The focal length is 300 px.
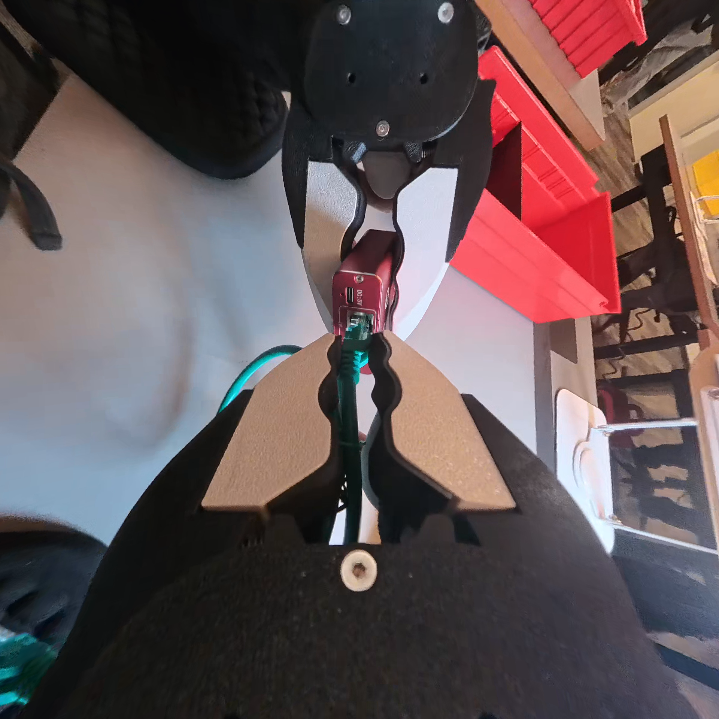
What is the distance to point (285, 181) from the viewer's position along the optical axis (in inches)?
5.89

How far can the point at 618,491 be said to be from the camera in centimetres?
190.3

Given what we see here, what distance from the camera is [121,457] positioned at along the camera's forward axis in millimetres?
184

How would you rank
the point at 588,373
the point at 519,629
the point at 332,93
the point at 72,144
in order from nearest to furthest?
the point at 519,629
the point at 332,93
the point at 72,144
the point at 588,373

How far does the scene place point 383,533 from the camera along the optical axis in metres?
0.26

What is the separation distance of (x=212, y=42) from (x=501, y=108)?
33.4cm

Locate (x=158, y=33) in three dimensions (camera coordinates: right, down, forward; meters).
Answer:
(-0.147, -0.238, 0.220)

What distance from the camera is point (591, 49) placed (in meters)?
0.61

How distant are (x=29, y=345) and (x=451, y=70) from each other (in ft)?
0.83

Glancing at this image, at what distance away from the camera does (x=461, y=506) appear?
0.207ft

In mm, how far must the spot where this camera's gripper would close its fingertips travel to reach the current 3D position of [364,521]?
189

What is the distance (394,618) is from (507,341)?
0.44m

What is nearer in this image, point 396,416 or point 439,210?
point 396,416

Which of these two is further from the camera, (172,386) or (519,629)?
(172,386)

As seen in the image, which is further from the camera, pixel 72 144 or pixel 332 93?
pixel 72 144

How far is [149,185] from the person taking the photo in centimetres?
21.8

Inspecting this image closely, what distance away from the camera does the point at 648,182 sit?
1643 millimetres

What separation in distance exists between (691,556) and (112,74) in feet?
5.34

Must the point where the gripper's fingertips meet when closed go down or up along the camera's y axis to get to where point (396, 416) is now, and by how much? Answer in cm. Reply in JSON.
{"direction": "down", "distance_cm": 2.5}

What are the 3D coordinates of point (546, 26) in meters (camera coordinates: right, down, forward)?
(0.364, -0.649, 0.589)

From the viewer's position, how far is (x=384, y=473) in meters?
0.07

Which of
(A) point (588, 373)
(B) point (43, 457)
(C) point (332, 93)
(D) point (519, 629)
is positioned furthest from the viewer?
(A) point (588, 373)

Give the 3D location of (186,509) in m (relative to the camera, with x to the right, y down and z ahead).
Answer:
(-0.036, 0.031, 0.062)

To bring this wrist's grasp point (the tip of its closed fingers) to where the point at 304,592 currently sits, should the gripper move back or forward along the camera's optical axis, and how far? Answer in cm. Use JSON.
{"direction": "back", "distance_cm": 9.7}

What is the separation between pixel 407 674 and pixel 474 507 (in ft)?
0.10

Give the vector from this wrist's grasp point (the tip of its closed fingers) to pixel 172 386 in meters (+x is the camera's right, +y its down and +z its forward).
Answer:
(-0.126, 0.026, 0.060)

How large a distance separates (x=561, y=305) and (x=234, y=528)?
47.2cm
